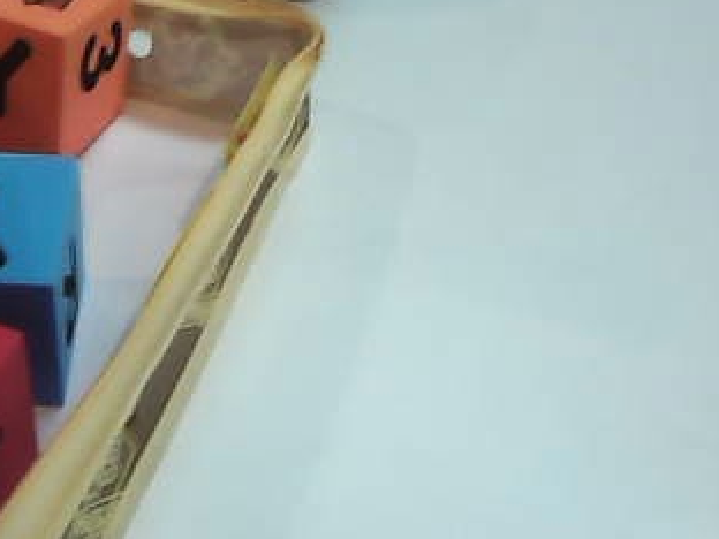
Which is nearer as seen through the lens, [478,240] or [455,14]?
[478,240]

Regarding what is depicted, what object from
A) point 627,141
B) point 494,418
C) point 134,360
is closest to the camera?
point 134,360

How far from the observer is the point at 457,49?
0.441 m

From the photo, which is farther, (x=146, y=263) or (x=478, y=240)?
(x=478, y=240)

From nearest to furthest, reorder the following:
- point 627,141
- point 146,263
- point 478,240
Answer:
point 146,263
point 478,240
point 627,141

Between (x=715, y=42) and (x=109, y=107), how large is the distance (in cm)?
26.4

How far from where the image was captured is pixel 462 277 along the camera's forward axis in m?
0.349

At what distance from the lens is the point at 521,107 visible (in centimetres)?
42.0

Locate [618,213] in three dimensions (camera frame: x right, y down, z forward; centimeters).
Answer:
(9.0, -2.0, 38.2)

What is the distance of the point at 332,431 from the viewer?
300 mm

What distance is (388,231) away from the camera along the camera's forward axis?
1.180 feet

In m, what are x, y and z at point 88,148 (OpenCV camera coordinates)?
(-0.097, -0.043, 0.367)

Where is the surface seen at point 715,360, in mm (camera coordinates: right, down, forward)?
(108, 27, 340)

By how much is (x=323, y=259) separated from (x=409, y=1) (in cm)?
16.7

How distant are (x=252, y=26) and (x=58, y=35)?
73mm

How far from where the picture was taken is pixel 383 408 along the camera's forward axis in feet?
1.010

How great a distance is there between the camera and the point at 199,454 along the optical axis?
28.8 centimetres

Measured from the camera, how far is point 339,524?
0.920ft

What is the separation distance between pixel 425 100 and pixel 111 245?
145 mm

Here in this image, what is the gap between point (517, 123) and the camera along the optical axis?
0.412 metres

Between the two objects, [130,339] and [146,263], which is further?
[146,263]

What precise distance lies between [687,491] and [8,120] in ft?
0.768

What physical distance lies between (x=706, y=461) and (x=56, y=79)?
22.4 centimetres
